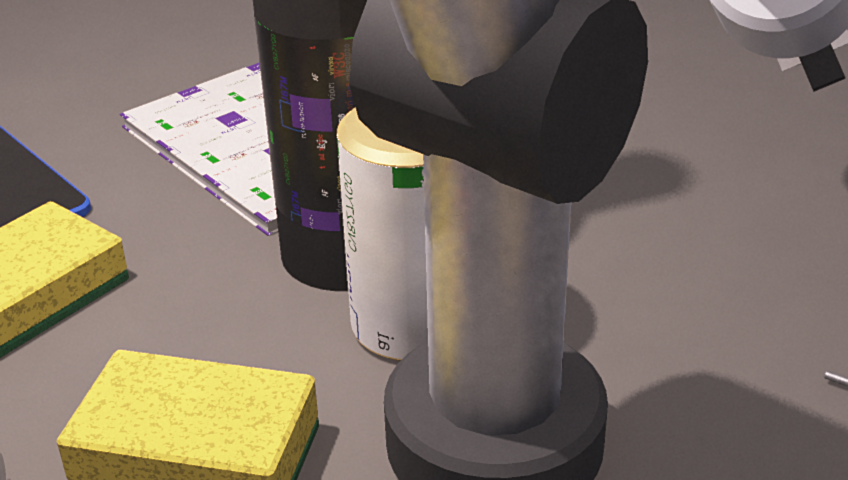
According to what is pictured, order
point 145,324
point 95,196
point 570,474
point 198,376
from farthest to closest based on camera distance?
1. point 95,196
2. point 145,324
3. point 198,376
4. point 570,474

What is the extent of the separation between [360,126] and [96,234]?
0.607 feet

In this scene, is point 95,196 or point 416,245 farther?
point 95,196

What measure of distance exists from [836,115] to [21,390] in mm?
540

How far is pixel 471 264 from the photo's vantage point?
47.1 cm

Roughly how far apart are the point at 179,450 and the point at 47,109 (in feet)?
1.31

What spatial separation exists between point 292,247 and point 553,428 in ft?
0.67

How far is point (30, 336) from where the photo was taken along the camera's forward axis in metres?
0.63

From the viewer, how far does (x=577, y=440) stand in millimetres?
517

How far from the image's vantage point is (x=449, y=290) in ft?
1.59

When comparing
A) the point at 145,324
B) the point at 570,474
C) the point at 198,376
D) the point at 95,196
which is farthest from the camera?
the point at 95,196

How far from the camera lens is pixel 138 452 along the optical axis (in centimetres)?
52.1

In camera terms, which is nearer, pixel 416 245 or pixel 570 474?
pixel 570 474

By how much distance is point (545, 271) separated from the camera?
47.7cm

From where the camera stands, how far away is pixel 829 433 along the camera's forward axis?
56.5 centimetres

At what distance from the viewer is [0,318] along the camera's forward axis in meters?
0.61

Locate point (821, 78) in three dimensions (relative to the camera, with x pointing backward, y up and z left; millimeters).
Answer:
(-635, 84, -207)

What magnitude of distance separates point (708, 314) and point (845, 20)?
0.539 ft

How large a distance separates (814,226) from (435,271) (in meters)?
0.31

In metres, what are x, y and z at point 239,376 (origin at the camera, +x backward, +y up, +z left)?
(-0.559, -0.063, 0.085)

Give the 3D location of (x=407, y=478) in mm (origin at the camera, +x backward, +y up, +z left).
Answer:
(-533, -104, 7)

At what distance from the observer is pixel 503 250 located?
465mm

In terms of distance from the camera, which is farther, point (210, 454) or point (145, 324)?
point (145, 324)
